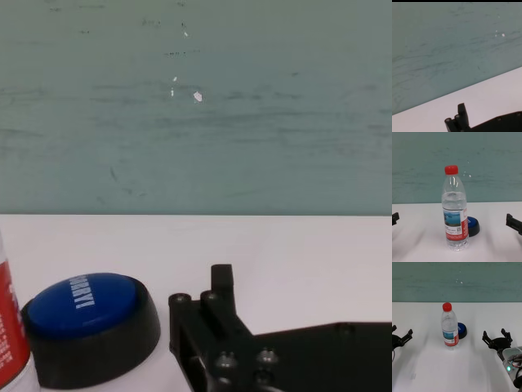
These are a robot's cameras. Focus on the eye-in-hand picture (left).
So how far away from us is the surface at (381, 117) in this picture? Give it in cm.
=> 44
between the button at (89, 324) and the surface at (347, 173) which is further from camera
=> surface at (347, 173)
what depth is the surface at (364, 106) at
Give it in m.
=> 0.44
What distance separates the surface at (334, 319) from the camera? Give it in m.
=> 0.31
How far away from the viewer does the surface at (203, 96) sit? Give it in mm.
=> 483
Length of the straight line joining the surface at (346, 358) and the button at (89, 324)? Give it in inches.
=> 8
